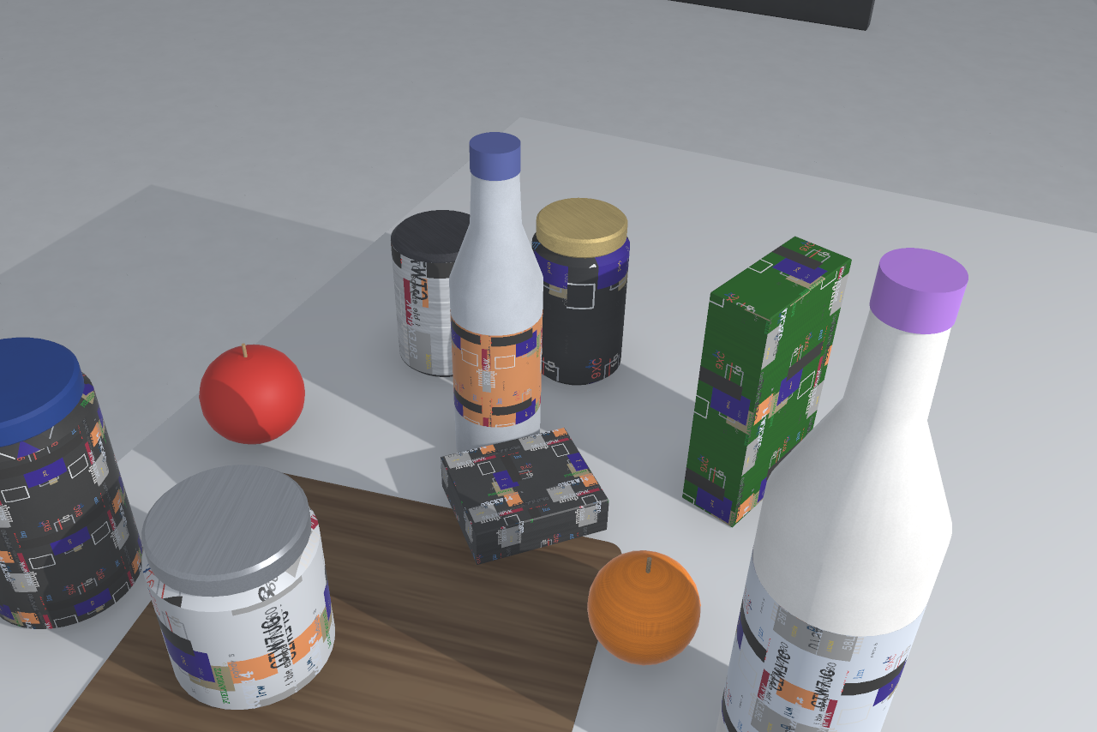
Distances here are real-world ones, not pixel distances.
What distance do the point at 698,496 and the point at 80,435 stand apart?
377mm

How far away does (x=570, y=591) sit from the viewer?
2.050 ft

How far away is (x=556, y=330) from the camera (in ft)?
2.489

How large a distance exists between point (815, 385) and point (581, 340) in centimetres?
17.5

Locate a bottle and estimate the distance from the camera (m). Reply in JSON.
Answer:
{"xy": [852, 526], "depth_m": 0.394}

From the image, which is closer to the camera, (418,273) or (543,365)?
(418,273)

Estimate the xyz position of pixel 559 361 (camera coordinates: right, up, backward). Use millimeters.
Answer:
(8, 4, -774)

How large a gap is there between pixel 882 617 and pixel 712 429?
0.243 metres

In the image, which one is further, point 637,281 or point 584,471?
point 637,281

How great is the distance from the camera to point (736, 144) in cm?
269.4

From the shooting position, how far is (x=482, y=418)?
26.96 inches

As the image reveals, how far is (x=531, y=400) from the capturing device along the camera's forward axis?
689 millimetres

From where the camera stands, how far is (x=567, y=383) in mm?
786

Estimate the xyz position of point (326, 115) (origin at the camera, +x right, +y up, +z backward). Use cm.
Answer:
(-60.3, 67.9, -278.5)

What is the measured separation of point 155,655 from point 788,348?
15.96 inches

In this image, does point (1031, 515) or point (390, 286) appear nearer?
point (1031, 515)

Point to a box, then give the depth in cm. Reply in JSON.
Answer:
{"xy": [761, 373], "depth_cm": 59.8}

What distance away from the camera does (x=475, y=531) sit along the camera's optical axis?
24.62 inches

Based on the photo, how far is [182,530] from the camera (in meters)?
0.515
